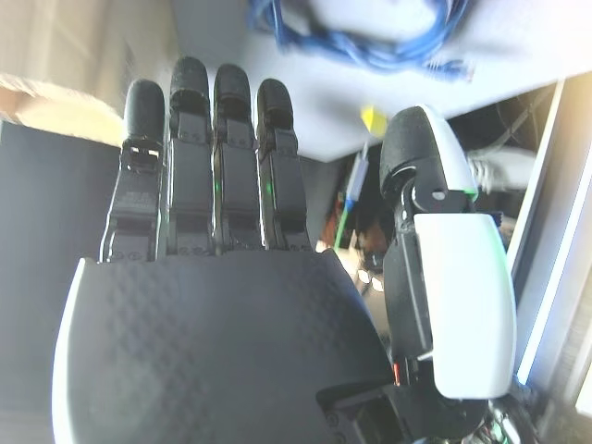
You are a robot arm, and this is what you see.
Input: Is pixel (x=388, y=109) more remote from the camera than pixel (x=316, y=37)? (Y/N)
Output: Y.
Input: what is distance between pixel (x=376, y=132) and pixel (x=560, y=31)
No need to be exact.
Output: 25 centimeters.
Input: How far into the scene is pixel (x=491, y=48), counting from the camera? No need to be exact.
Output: 21 centimeters.
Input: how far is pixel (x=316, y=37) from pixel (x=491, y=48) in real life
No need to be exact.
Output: 13 centimeters.
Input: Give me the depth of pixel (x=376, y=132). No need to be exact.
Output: 42 centimeters.
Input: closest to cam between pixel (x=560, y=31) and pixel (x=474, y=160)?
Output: Pixel (x=560, y=31).
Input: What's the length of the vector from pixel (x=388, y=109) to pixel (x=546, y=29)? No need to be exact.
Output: 21 centimeters.
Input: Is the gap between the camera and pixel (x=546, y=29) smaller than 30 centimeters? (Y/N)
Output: Y.
